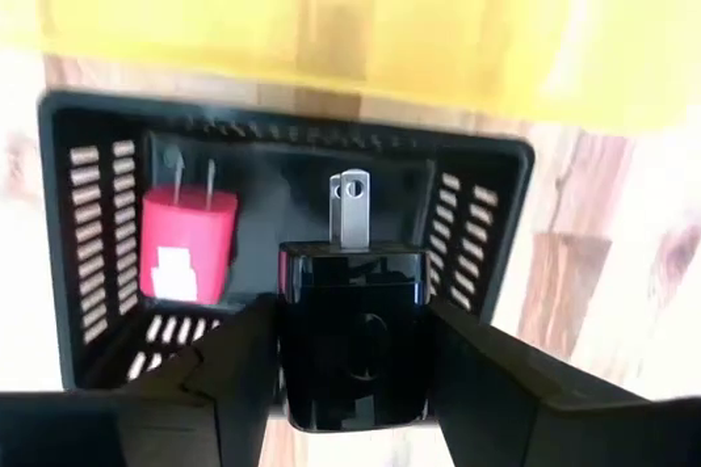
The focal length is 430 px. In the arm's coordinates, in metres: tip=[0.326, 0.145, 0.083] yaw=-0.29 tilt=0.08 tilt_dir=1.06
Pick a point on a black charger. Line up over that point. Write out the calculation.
Black charger: at (356, 349)
Spot straight below the gripper: (350, 313)
Error right in the picture ≈ -0.002 m
Error up in the picture ≈ 0.003 m
Picture right, in the arm's axes = (cos(yaw), sin(yaw)) = (cos(-0.29), sin(-0.29)) = (0.958, -0.286)
Picture up, in the arm's axes = (-sin(yaw), cos(yaw)) = (0.286, 0.958)
Move = error right × picture right + error up × picture up = -0.002 × (0.958, -0.286) + 0.003 × (0.286, 0.958) = (-0.001, 0.003) m
Goal = tip + move = (0.326, 0.145) + (-0.001, 0.003) = (0.325, 0.148) m
Distance to move = √((-0.001)² + 0.003²) = 0.003 m
Lined up to begin with (within 0.02 m)? 0.003 < 0.02, so yes
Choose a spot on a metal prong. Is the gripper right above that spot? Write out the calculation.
Metal prong: at (353, 177)
Spot straight below the gripper: (350, 313)
Error right in the picture ≈ -0.001 m
Error up in the picture ≈ 0.035 m
Picture right, in the arm's axes = (cos(yaw), sin(yaw)) = (cos(-0.29), sin(-0.29)) = (0.958, -0.286)
Picture up, in the arm's axes = (-sin(yaw), cos(yaw)) = (0.286, 0.958)
Move = error right × picture right + error up × picture up = -0.001 × (0.958, -0.286) + 0.035 × (0.286, 0.958) = (0.009, 0.034) m
Goal = tip + move = (0.326, 0.145) + (0.009, 0.034) = (0.335, 0.179) m
Distance to move = √(0.009² + 0.034²) = 0.035 m
Lined up (within 0.02 m)? 0.035 ≥ 0.02, so no
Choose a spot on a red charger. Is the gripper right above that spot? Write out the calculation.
Red charger: at (187, 211)
Spot straight below the gripper: (350, 313)
Error right in the picture ≈ -0.056 m
Error up in the picture ≈ 0.016 m
Picture right, in the arm's axes = (cos(yaw), sin(yaw)) = (cos(-0.29), sin(-0.29)) = (0.958, -0.286)
Picture up, in the arm's axes = (-sin(yaw), cos(yaw)) = (0.286, 0.958)
Move = error right × picture right + error up × picture up = -0.056 × (0.958, -0.286) + 0.016 × (0.286, 0.958) = (-0.049, 0.031) m
Goal = tip + move = (0.326, 0.145) + (-0.049, 0.031) = (0.277, 0.176) m
Distance to move = √((-0.049)² + 0.031²) = 0.058 m
Lined up (within 0.02 m)? 0.058 ≥ 0.02, so no
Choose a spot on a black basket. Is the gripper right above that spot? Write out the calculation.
Black basket: at (449, 179)
Spot straight below the gripper: (350, 313)
Error right in the picture ≈ 0.048 m
Error up in the picture ≈ 0.025 m
Picture right, in the arm's axes = (cos(yaw), sin(yaw)) = (cos(-0.29), sin(-0.29)) = (0.958, -0.286)
Picture up, in the arm's axes = (-sin(yaw), cos(yaw)) = (0.286, 0.958)
Move = error right × picture right + error up × picture up = 0.048 × (0.958, -0.286) + 0.025 × (0.286, 0.958) = (0.053, 0.010) m
Goal = tip + move = (0.326, 0.145) + (0.053, 0.010) = (0.379, 0.155) m
Distance to move = √(0.053² + 0.010²) = 0.054 m
Lined up (within 0.02 m)? 0.054 ≥ 0.02, so no
